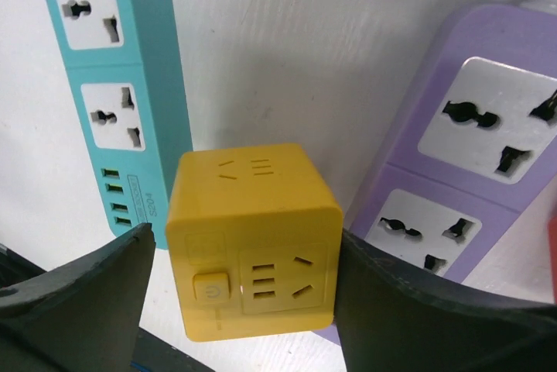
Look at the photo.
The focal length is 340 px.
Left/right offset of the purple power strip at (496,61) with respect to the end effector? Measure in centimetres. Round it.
right by 8 cm
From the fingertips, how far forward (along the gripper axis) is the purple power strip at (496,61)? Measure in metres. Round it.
0.01 m
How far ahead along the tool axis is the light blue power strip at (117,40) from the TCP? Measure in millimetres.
61 mm
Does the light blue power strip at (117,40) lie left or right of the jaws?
left
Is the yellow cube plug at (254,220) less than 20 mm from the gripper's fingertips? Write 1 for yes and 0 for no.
0
